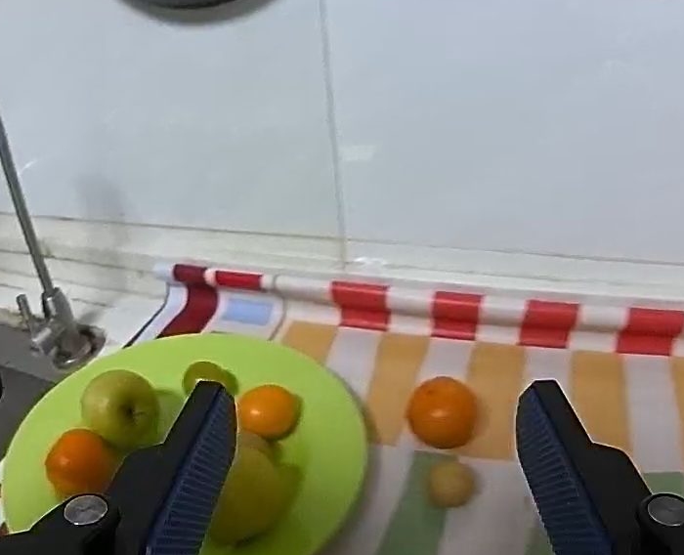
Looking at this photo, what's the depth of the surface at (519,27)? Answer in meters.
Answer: approximately 0.325 m
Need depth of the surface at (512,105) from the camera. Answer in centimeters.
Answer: approximately 35.2 cm
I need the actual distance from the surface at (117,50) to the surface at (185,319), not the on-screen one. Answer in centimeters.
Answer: approximately 22.0 cm
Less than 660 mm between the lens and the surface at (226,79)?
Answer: yes
